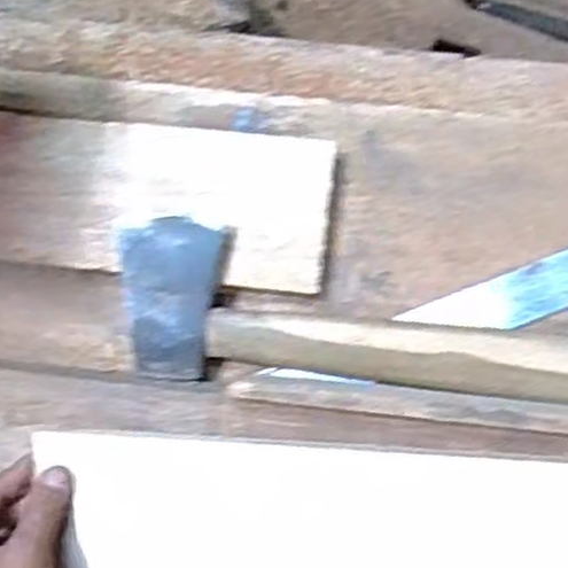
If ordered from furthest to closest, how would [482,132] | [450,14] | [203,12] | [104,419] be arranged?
[450,14] → [203,12] → [482,132] → [104,419]

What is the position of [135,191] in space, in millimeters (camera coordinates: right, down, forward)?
(-103, -65, 621)

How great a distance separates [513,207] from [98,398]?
31.2cm

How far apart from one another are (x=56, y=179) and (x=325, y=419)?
0.865 ft

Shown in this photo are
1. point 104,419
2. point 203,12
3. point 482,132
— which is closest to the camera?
point 104,419

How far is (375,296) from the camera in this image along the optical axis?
0.629 m

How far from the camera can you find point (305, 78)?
659mm

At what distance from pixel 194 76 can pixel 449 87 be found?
0.188 metres

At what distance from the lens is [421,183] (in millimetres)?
632

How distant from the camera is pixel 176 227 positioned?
600 millimetres

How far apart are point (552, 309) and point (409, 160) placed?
0.143m

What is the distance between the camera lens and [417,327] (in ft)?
1.929

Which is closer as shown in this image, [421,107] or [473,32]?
[421,107]

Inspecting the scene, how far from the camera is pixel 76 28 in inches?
27.26

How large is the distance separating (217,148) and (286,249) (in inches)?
3.50

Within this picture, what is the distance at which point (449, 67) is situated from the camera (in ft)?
2.192

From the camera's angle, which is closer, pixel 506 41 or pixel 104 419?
pixel 104 419

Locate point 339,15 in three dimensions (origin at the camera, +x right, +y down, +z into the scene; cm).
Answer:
(6.4, -31.3, 105.8)

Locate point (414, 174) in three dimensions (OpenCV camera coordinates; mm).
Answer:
(92, -76, 633)

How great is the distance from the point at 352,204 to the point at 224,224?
0.308 ft

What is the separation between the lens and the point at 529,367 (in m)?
0.572

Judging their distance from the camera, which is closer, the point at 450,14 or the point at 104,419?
the point at 104,419

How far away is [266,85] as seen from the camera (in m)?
0.666
